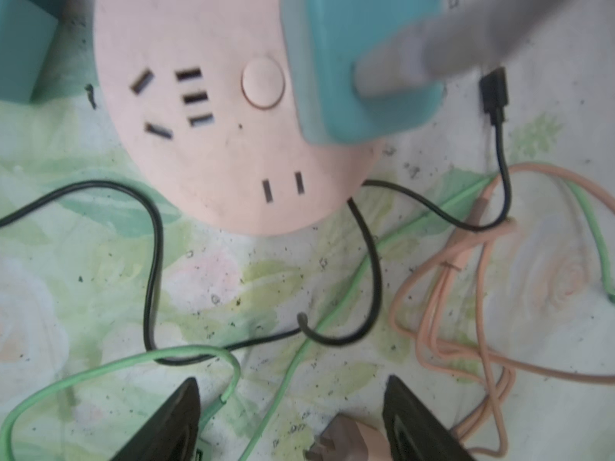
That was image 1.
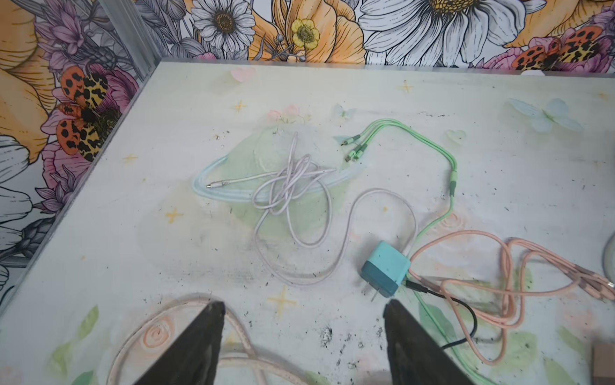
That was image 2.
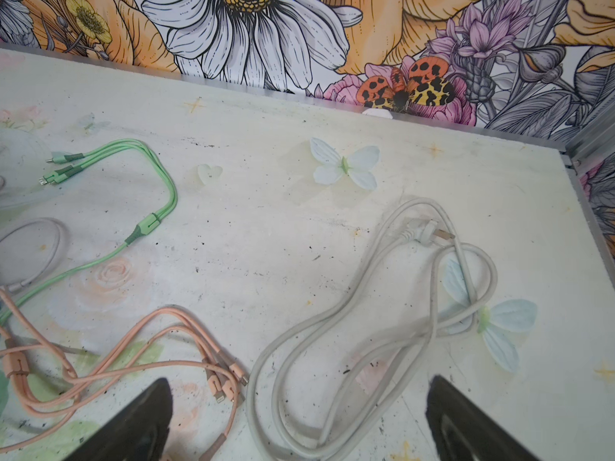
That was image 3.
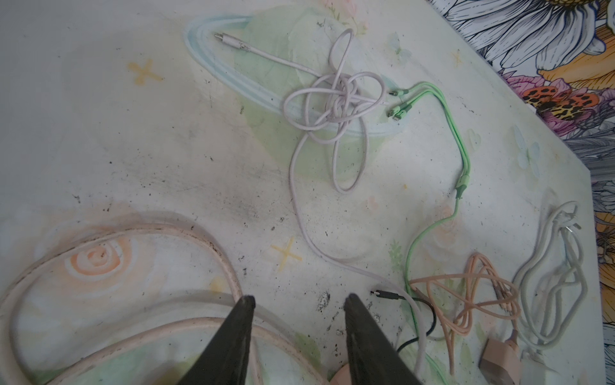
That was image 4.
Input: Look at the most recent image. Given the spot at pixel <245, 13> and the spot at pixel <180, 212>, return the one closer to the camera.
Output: the spot at pixel <180, 212>
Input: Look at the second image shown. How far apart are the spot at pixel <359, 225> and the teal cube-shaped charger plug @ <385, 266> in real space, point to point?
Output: 6.6 centimeters
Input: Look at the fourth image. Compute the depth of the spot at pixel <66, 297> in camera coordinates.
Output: 13.8 centimeters
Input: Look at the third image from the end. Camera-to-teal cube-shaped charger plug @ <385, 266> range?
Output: 27.2 centimeters
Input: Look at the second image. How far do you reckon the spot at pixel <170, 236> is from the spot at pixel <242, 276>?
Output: 11.4 centimeters
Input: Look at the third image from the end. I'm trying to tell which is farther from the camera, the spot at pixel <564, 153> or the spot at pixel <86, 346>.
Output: the spot at pixel <564, 153>
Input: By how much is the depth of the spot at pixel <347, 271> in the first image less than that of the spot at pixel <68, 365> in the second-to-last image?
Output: 6.9 centimeters
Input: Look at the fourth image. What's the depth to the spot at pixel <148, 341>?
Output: 15.2 centimeters
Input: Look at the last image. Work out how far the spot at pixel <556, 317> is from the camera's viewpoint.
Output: 36.4 centimeters
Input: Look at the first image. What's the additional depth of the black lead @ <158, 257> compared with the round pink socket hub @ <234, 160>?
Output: 2.5 centimeters
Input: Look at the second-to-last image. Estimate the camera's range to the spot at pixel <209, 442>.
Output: 20.6 centimeters
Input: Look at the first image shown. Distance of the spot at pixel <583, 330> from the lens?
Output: 21.7 centimeters
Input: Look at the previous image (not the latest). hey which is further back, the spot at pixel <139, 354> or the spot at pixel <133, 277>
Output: the spot at pixel <133, 277>
